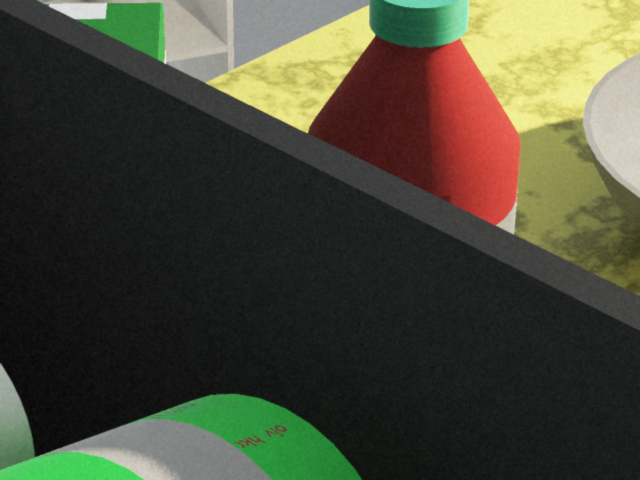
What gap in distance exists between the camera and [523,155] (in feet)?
2.789

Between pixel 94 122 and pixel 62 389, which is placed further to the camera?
pixel 62 389

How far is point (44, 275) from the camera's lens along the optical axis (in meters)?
0.522

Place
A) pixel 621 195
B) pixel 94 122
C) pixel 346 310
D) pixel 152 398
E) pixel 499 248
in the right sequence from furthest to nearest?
pixel 621 195, pixel 152 398, pixel 94 122, pixel 346 310, pixel 499 248

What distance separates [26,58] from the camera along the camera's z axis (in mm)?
485

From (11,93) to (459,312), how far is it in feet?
0.478

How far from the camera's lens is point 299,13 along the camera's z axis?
2.860 metres

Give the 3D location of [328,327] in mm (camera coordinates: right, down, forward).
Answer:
(2, 20, 445)

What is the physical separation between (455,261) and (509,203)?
214mm

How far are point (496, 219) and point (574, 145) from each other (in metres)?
0.254

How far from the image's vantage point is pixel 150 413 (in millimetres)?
514

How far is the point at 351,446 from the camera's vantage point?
45.8 cm

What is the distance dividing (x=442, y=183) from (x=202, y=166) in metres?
0.155

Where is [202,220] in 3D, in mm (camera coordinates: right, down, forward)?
(-27, -5, 462)

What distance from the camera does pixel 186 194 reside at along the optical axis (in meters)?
0.462

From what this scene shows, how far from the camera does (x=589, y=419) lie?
0.398 metres

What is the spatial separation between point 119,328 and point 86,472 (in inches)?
5.40

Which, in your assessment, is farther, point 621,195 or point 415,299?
point 621,195

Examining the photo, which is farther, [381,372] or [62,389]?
[62,389]

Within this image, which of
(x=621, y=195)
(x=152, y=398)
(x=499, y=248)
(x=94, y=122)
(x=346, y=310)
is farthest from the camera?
(x=621, y=195)

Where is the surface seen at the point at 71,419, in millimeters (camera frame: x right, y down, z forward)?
(-68, 49, 544)

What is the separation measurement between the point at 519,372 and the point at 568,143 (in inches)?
18.20

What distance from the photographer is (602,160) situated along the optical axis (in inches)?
29.57
